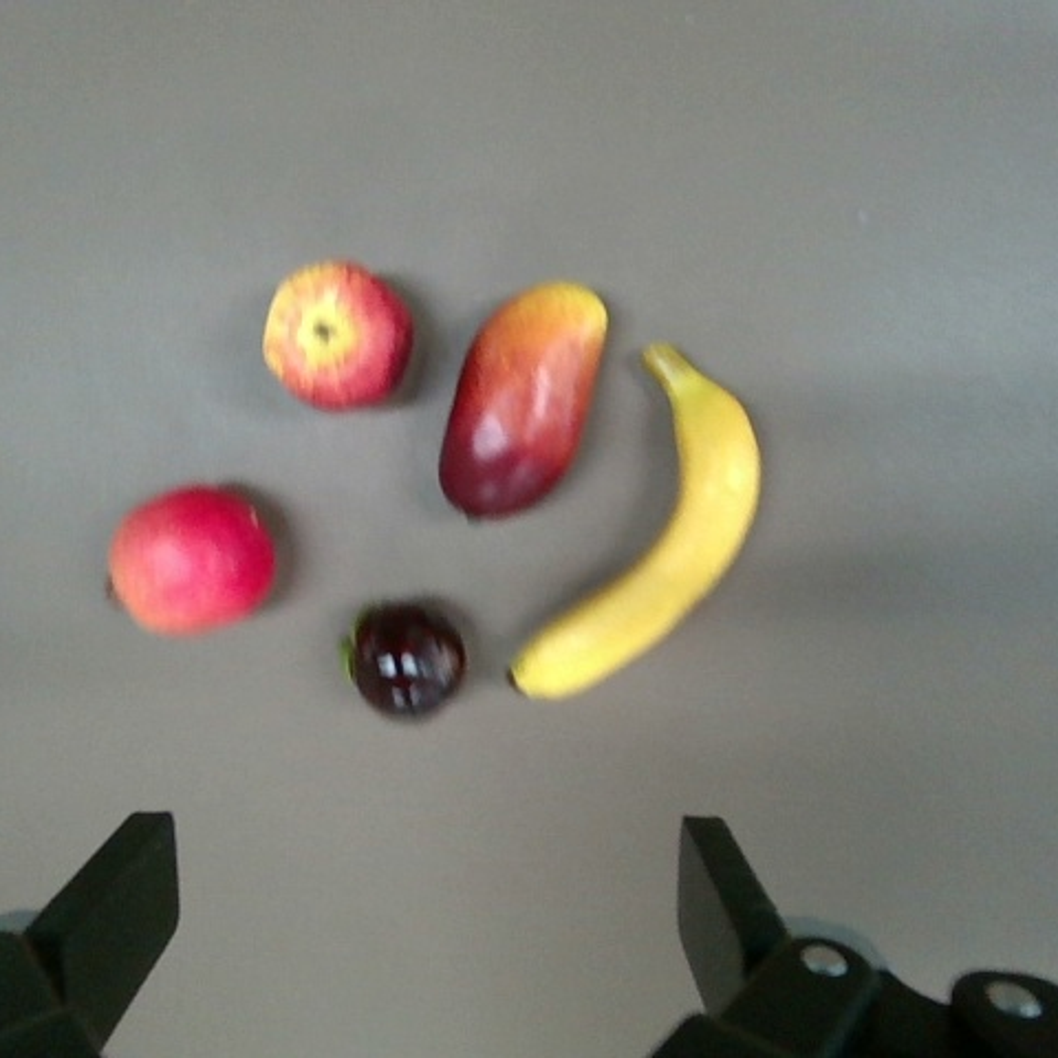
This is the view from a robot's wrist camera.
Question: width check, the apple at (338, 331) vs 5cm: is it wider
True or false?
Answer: true

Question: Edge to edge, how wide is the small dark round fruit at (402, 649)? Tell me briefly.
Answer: 5.9cm or so.

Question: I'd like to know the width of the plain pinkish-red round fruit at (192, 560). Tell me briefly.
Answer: Best guess: 8.1cm.

